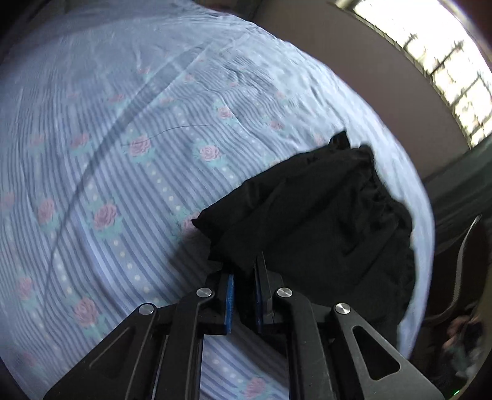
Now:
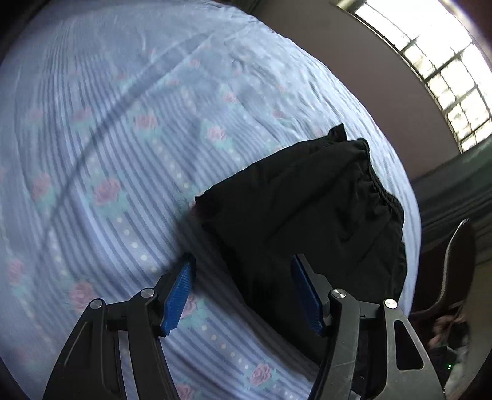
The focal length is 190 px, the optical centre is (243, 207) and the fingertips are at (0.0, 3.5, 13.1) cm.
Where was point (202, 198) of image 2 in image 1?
[198, 221]
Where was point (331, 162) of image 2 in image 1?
[330, 172]
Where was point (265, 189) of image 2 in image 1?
[260, 206]
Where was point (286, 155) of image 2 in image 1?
[282, 169]
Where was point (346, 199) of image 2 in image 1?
[348, 210]
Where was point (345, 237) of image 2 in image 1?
[348, 249]
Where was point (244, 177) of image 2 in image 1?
[238, 196]
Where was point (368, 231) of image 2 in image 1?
[374, 241]
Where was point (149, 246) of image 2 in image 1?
[142, 266]
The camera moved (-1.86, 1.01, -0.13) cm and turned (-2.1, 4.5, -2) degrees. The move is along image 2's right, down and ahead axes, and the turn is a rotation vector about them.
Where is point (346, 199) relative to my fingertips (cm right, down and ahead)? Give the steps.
Match in image 1: (348, 210)
Lens distortion: significant, but it mostly cancels in the depth
Corrected for the turn = (348, 210) rotated by (2.1, -4.5, 2) degrees = (329, 206)
Shift in x = 329 - 346 = -17 px
Pixels from centre = 329 - 243 = 86 px
Depth = (focal length * move right - pixels from centre * move ahead) / shift = (190 * (-1.86) - 86 * (-0.13)) / (-17) = (-353.4 - (-11.18)) / (-17) = -342.22 / (-17) = 20.1 cm
Right of the camera ~ 12.2 cm
Down from the camera ~ -0.9 cm
Offset = (right, down, depth) - fingertips = (12.2, -0.9, 20.1) - (0.0, 3.5, 13.1) = (12.2, -4.4, 7.0) cm
If I closed now, would that point be between the fingertips? no
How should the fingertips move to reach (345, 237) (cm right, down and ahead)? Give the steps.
Match in image 1: (348, 249)
Lens distortion: significant, but it mostly cancels in the depth
Corrected for the turn = (348, 249) rotated by (2.1, -4.5, 2) degrees = (327, 243)
Shift in x = 327 - 345 = -18 px
Pixels from centre = 327 - 243 = 84 px
Depth = (focal length * move right - pixels from centre * move ahead) / shift = (190 * (-1.86) - 84 * (-0.13)) / (-18) = (-353.4 - (-10.92)) / (-18) = -342.48 / (-18) = 19.0 cm
Right of the camera ~ 11.5 cm
Down from the camera ~ 3.3 cm
Offset = (right, down, depth) - fingertips = (11.5, 3.3, 19.0) - (0.0, 3.5, 13.1) = (11.5, -0.2, 5.9) cm
If I closed now, would that point be between the fingertips? no
